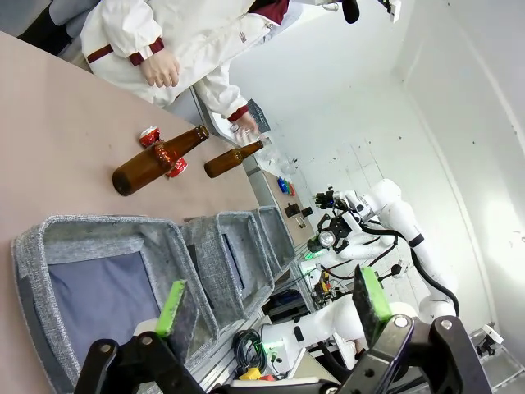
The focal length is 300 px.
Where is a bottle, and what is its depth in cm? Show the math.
Location: (150, 164)
Edge pixels: (151, 145), (169, 171)
Size in the image = √((169 − 151)² + (171 − 145)²) = 32 px
Physical size ≈ 5.3 cm
Depth = focal length × physical size / size in the image = 300 × 5.3 / 32 = 49.7 cm
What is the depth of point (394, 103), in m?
3.419
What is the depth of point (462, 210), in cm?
319.4
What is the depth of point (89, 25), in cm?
58.7
